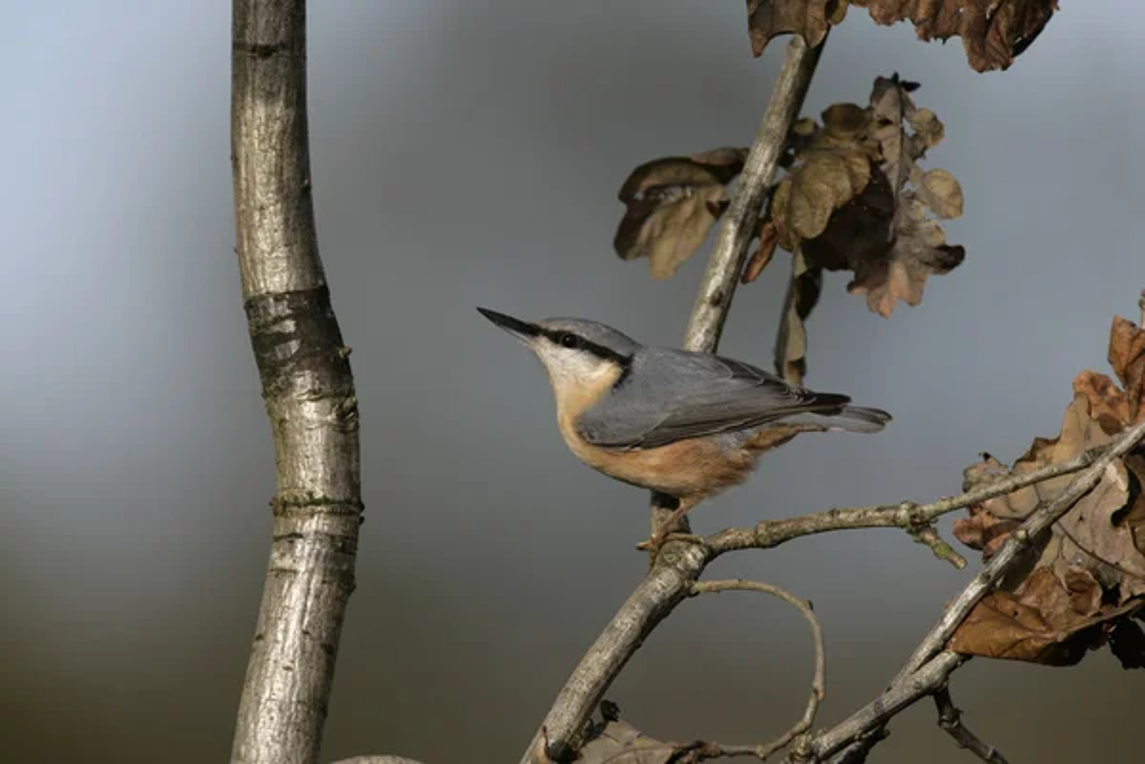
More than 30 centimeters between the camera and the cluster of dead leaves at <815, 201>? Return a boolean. true
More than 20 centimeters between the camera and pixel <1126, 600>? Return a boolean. true
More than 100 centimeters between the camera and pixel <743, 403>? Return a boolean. false
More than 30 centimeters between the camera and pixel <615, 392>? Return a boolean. true
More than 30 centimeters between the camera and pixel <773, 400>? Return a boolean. true
